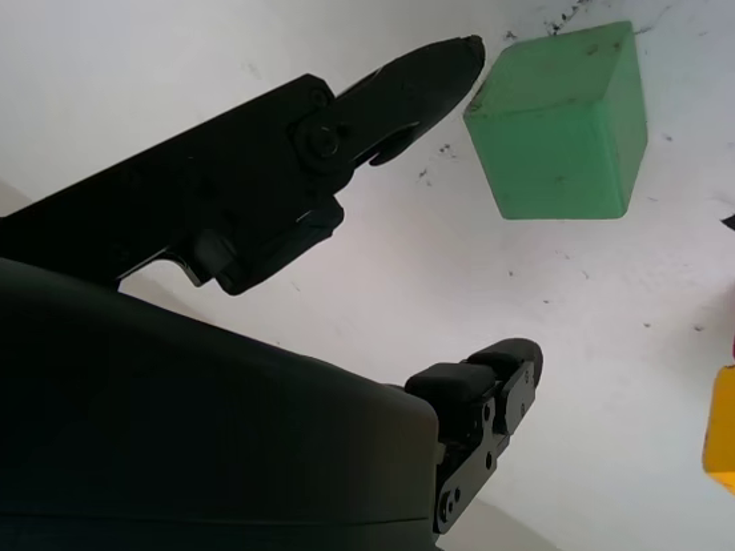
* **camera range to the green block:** 16 centimeters.
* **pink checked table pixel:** Pink checked table not visible.
